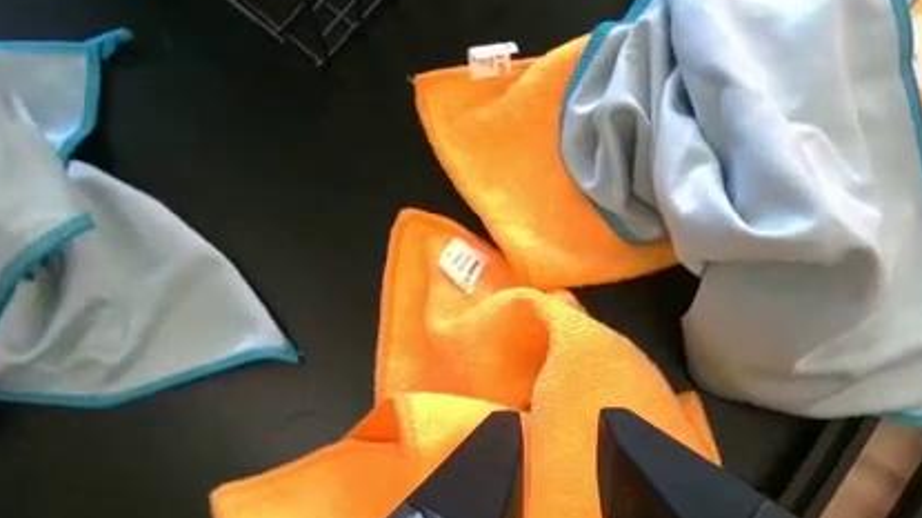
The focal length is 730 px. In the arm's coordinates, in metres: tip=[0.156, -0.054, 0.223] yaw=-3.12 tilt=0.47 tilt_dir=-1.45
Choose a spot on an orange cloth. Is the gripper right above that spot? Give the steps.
Orange cloth: pixel (534, 374)
Where the gripper would land: (558, 422)
Offset right in the picture ≈ -0.010 m
Offset up in the picture ≈ 0.019 m
Picture right, in the arm's axes = (cos(yaw), sin(yaw)) = (cos(-3.12), sin(-3.12)) = (-1.000, -0.022)
Picture up, in the arm's axes = (-sin(yaw), cos(yaw)) = (0.022, -1.000)
Move = offset right * picture right + offset up * picture up = -0.010 * (-1.000, -0.022) + 0.019 * (0.022, -1.000) = (0.010, -0.019) m
Goal = tip + move = (0.156, -0.054) + (0.010, -0.019) = (0.166, -0.073) m
Distance to move = sqrt(0.010^2 + (-0.019)^2) = 0.021 m
Lined up (within 0.02 m)? 0.021 >= 0.02, so no
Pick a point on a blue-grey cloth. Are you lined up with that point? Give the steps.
Blue-grey cloth: pixel (776, 130)
Where the gripper would land: (558, 422)
Offset right in the picture ≈ 0.081 m
Offset up in the picture ≈ 0.107 m
Picture right, in the arm's axes = (cos(yaw), sin(yaw)) = (cos(-3.12), sin(-3.12)) = (-1.000, -0.022)
Picture up, in the arm's axes = (-sin(yaw), cos(yaw)) = (0.022, -1.000)
Move = offset right * picture right + offset up * picture up = 0.081 * (-1.000, -0.022) + 0.107 * (0.022, -1.000) = (-0.079, -0.109) m
Goal = tip + move = (0.156, -0.054) + (-0.079, -0.109) = (0.077, -0.163) m
Distance to move = sqrt((-0.079)^2 + (-0.109)^2) = 0.135 m
Lined up (within 0.02 m)? 0.135 >= 0.02, so no
